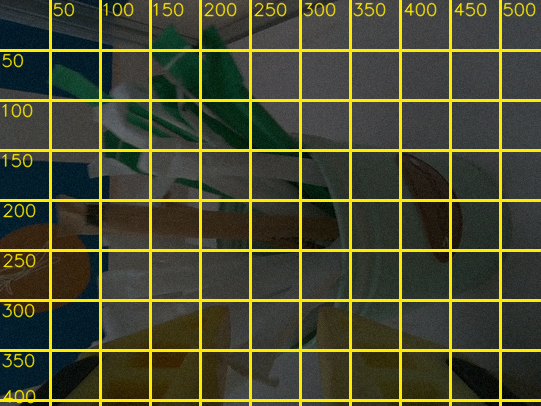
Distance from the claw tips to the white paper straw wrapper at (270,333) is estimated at fourteen millimetres.
